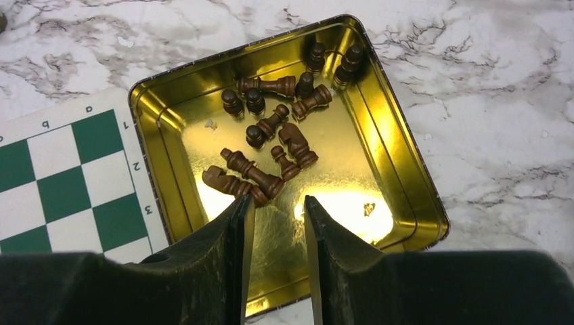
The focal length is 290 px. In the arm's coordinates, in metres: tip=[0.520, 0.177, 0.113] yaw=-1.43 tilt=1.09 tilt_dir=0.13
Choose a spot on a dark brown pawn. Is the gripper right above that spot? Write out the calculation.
Dark brown pawn: pixel (269, 183)
Where the gripper would land: (280, 211)
Error right in the image ≈ -0.008 m
Error up in the image ≈ 0.020 m
Image right, in the arm's axes = (cos(yaw), sin(yaw)) = (cos(-1.43), sin(-1.43)) = (0.140, -0.990)
Image up, in the arm's axes = (-sin(yaw), cos(yaw)) = (0.990, 0.140)
Move = error right × image right + error up × image up = -0.008 × (0.140, -0.990) + 0.020 × (0.990, 0.140) = (0.019, 0.011) m
Goal = tip + move = (0.520, 0.177) + (0.019, 0.011) = (0.539, 0.188) m
Length of the move = √(0.019² + 0.011²) = 0.022 m
Lined up (within 0.02 m)? 0.022 ≥ 0.02, so no
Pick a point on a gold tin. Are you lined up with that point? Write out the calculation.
Gold tin: pixel (367, 179)
Where the gripper would land: (280, 211)
Error right in the image ≈ 0.071 m
Error up in the image ≈ 0.025 m
Image right, in the arm's axes = (cos(yaw), sin(yaw)) = (cos(-1.43), sin(-1.43)) = (0.140, -0.990)
Image up, in the arm's axes = (-sin(yaw), cos(yaw)) = (0.990, 0.140)
Move = error right × image right + error up × image up = 0.071 × (0.140, -0.990) + 0.025 × (0.990, 0.140) = (0.035, -0.067) m
Goal = tip + move = (0.520, 0.177) + (0.035, -0.067) = (0.555, 0.110) m
Length of the move = √(0.035² + (-0.067)²) = 0.076 m
Lined up (within 0.02 m)? 0.076 ≥ 0.02, so no
